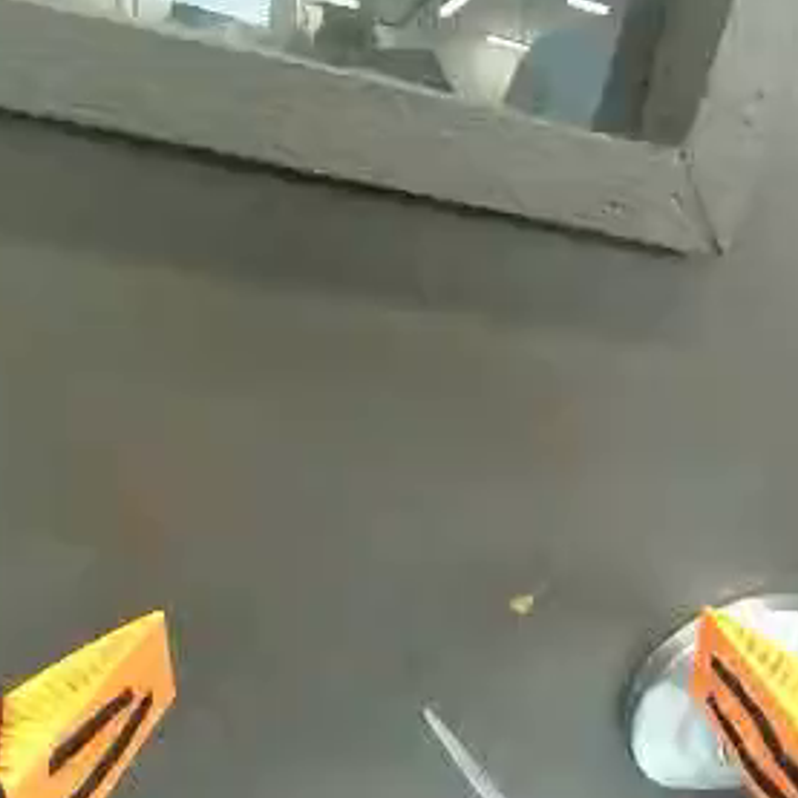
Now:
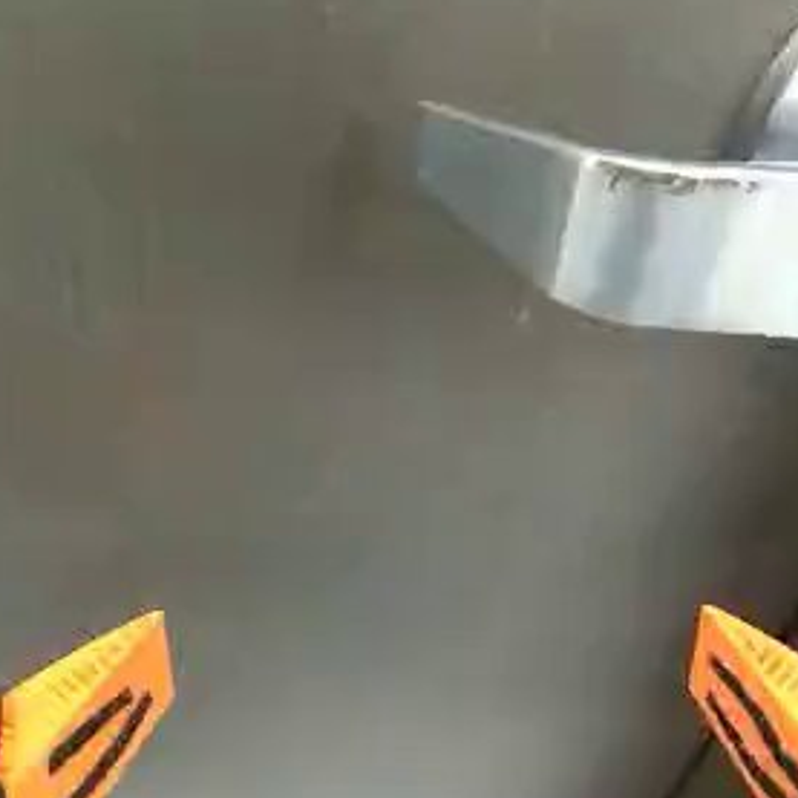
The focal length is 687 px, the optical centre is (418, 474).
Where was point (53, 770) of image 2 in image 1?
on the gripper
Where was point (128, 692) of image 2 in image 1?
on the gripper
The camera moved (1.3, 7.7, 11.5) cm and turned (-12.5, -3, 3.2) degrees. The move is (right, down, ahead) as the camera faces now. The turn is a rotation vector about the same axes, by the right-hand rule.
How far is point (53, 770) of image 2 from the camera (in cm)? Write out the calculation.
In image 1: it moves with the camera, so can't triangulate
Depth by eye ≈ 13.1 cm
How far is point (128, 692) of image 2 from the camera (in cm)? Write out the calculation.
In image 1: it moves with the camera, so can't triangulate
Depth by eye ≈ 16.3 cm
